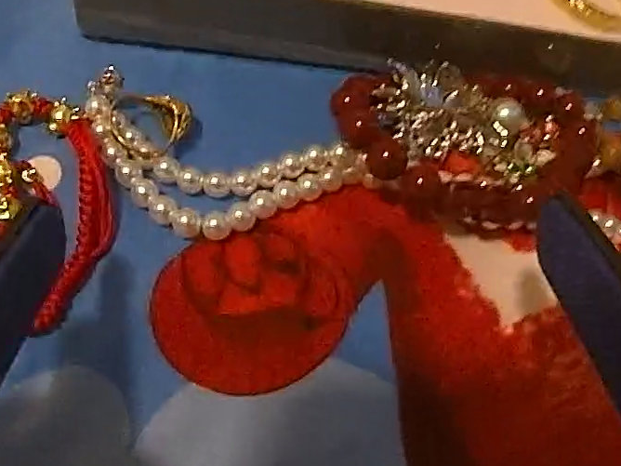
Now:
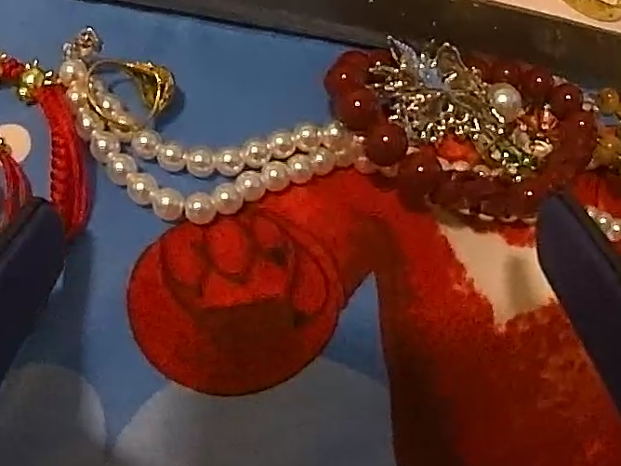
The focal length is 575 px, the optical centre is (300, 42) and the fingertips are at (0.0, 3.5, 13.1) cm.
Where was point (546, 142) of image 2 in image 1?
[548, 151]
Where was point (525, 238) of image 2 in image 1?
[530, 244]
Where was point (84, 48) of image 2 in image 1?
[106, 85]
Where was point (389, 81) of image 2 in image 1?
[392, 102]
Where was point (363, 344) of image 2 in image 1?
[372, 346]
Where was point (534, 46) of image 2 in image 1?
[537, 60]
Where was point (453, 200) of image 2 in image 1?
[455, 210]
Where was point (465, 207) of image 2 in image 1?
[467, 216]
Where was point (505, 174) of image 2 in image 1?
[506, 183]
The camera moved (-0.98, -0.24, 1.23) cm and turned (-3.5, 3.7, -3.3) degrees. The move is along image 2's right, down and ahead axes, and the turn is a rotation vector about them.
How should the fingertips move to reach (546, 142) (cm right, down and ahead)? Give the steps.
Same point in image 1: (548, 151)
Lens distortion: large, but it mostly cancels out here
Without the rotation = (548, 151) rotated by (3.5, -3.7, 3.3) degrees = (497, 125)
Parallax in x = 497 − 546 = -49 px
Pixels from centre = 497 − 300 = 197 px
Depth = (focal length × move right − pixels from centre × move ahead) ÷ parallax = (575 × (-0.98) − 197 × 1.23) ÷ (-49) = (-563.5 − 242.31) ÷ (-49) = -805.81 ÷ (-49) = 16.4 cm
Right of the camera ≈ 7.6 cm
Down from the camera ≈ 3.1 cm
Offset = (right, down, depth) − fingertips = (7.6, 3.1, 16.4) − (0.0, 3.5, 13.1) = (7.6, -0.4, 3.3) cm
Between the fingers? no
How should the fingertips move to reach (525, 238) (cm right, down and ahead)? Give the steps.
Same point in image 1: (530, 244)
Lens distortion: large, but it mostly cancels out here
Without the rotation = (530, 244) rotated by (3.5, -3.7, 3.3) degrees = (474, 213)
Parallax in x = 474 − 525 = -51 px
Pixels from centre = 474 − 300 = 174 px
Depth = (focal length × move right − pixels from centre × move ahead) ÷ parallax = (575 × (-0.98) − 174 × 1.23) ÷ (-51) = (-563.5 − 214.02) ÷ (-51) = -777.52 ÷ (-51) = 15.2 cm
Right of the camera ≈ 6.6 cm
Down from the camera ≈ 5.8 cm
Offset = (right, down, depth) − fingertips = (6.6, 5.8, 15.2) − (0.0, 3.5, 13.1) = (6.6, 2.3, 2.1) cm
Between the fingers? no
